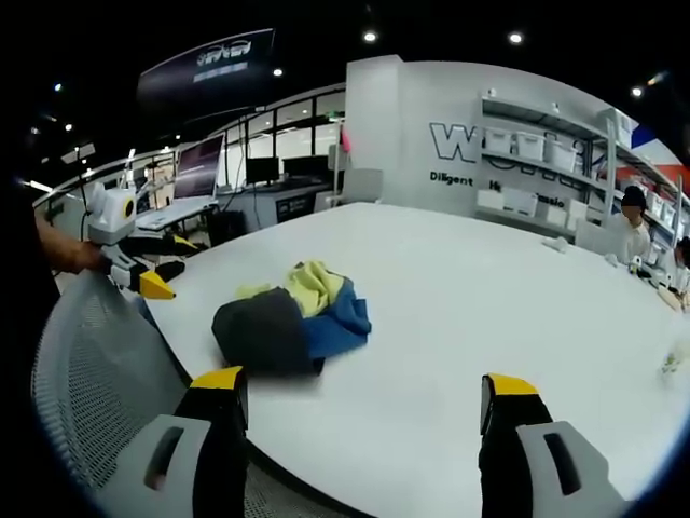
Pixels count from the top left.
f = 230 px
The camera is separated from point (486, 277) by 0.444 metres.
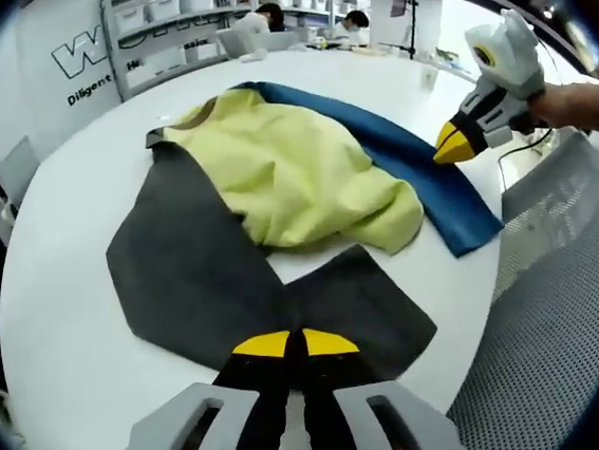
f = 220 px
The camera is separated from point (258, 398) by 0.052 metres.
